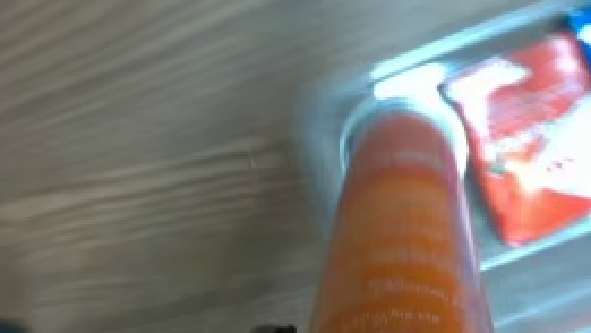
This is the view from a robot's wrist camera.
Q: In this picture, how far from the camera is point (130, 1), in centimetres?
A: It's about 38.3 cm away.
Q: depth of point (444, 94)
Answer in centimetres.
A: 34.8 cm, roughly.
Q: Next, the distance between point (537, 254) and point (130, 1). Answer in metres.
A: Around 0.251 m, point to point.
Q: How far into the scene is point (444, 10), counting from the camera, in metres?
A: I'd say 0.374 m.
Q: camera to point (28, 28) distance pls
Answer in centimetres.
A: 38.8 cm from the camera.
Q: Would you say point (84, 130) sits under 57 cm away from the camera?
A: yep
